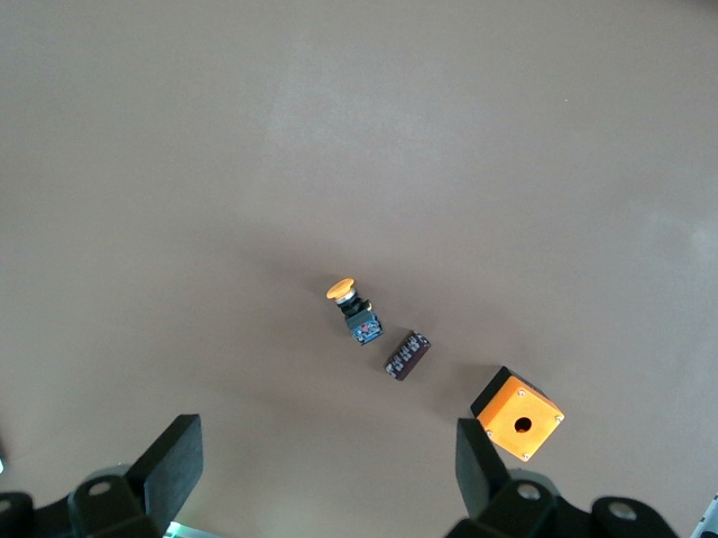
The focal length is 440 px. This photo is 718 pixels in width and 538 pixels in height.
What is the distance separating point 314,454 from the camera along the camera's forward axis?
0.60m

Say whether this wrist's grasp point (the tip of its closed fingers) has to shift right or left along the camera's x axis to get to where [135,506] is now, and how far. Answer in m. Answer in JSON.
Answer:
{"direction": "left", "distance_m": 0.045}

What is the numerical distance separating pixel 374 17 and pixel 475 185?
22.6 centimetres

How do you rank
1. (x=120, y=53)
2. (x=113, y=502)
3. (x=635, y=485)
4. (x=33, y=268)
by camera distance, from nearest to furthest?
(x=113, y=502), (x=120, y=53), (x=33, y=268), (x=635, y=485)

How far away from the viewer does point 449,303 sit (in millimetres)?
559

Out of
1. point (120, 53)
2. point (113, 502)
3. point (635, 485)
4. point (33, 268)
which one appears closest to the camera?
point (113, 502)

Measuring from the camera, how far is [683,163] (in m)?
0.52

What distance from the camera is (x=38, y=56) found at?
50.1 centimetres

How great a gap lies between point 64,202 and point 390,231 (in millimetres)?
407

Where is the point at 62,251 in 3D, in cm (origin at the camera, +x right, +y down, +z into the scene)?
(-38.1, -2.4, 54.7)

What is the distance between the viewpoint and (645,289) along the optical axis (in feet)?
1.82

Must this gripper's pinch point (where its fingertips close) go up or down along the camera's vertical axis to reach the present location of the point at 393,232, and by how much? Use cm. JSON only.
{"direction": "up", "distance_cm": 10.7}

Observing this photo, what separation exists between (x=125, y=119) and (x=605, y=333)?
0.66 meters

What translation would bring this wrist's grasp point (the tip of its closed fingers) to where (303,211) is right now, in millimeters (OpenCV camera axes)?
(-61, -133, 372)

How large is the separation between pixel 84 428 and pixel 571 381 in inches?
26.44

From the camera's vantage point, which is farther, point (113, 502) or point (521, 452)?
point (521, 452)

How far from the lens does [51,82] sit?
506mm

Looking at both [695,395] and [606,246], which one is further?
[695,395]

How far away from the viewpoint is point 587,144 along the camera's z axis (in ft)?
1.70

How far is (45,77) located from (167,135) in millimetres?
153

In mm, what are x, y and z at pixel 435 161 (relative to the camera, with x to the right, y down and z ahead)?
(89, -131, 523)

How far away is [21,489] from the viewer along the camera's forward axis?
618 mm

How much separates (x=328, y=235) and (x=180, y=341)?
242 mm

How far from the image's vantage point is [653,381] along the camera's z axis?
58.0cm

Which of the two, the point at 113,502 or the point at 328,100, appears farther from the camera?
the point at 328,100

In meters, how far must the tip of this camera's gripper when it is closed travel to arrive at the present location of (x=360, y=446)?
0.48

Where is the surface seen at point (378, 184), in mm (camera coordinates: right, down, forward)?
(20, -105, 529)
